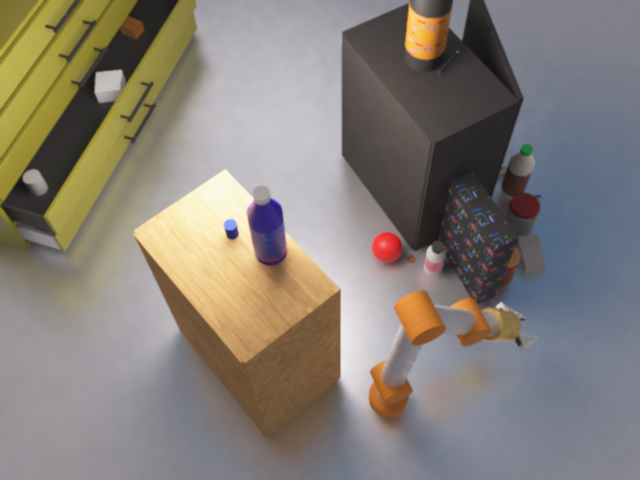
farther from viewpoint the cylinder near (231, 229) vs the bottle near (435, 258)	The bottle.
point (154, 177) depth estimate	6.7 ft.
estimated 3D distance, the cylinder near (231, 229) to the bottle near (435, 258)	2.1 ft.
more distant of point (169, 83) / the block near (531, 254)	Point (169, 83).
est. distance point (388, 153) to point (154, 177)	2.3 ft.
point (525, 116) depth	7.0 ft.
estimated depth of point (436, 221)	6.0 ft.
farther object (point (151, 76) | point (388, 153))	Point (151, 76).
